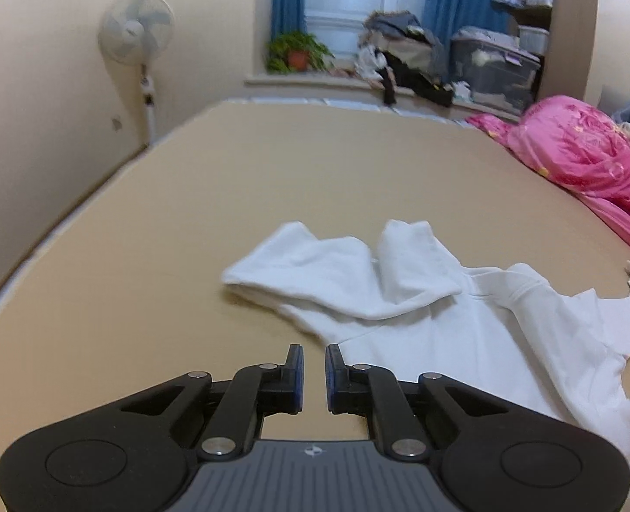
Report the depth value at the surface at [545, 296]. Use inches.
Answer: Around 11.7 inches
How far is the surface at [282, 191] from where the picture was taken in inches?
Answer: Around 23.3 inches
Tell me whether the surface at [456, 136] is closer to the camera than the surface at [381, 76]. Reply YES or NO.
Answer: YES
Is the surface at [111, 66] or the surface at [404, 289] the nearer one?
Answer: The surface at [404, 289]
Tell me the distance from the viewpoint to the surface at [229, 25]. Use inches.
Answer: Around 58.4 inches
